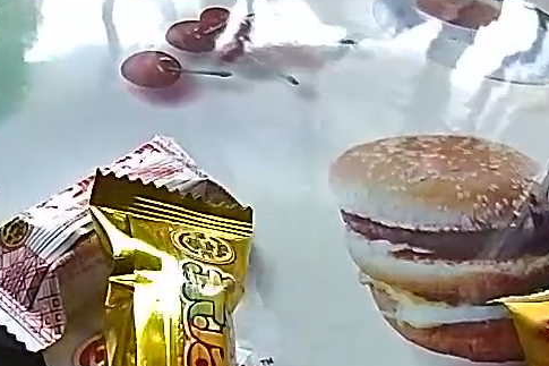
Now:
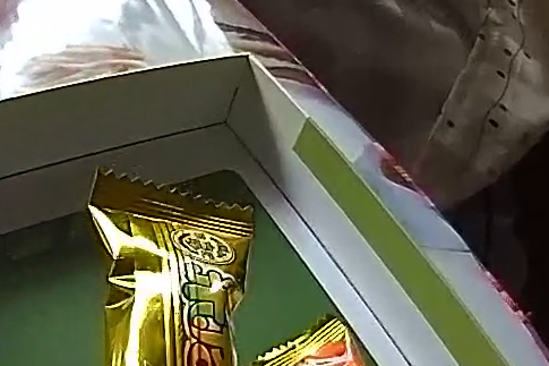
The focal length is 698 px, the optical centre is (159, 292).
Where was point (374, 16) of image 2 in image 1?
out of view
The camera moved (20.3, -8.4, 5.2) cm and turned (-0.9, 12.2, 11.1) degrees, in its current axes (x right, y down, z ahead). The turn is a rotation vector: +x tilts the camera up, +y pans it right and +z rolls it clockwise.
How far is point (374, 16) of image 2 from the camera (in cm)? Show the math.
Same point in image 1: out of view, so can't triangulate
Depth ≈ 52.8 cm
